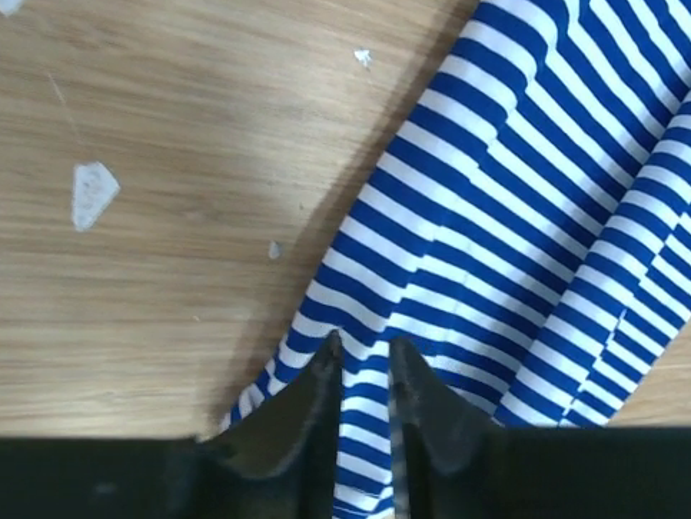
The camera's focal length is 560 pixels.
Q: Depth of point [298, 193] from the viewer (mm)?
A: 149 millimetres
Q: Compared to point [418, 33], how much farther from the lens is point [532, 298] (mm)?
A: 52 millimetres
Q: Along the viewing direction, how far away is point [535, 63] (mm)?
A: 146 millimetres
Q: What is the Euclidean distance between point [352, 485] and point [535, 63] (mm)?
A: 143 millimetres
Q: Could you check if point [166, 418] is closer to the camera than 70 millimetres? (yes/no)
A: no
